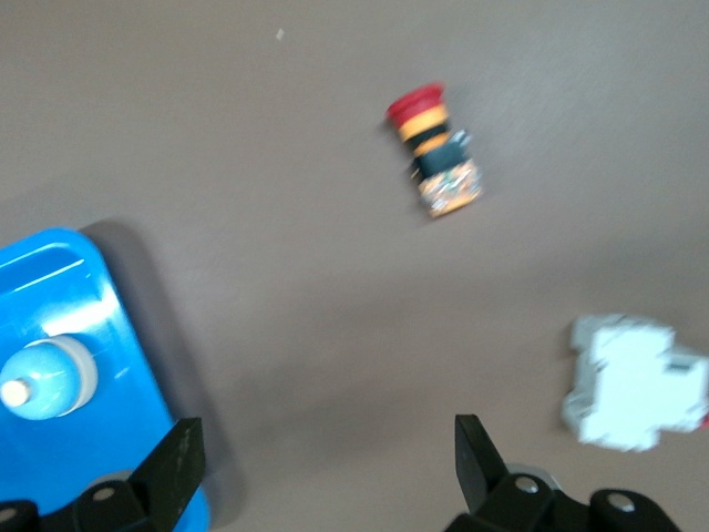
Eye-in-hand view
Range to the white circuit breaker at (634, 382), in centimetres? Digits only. 26.2
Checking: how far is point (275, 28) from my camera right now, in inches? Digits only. 11.7
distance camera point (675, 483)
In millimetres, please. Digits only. 302
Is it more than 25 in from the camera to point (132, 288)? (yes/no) no
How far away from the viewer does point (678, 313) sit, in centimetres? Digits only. 28.8
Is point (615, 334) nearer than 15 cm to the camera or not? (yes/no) no
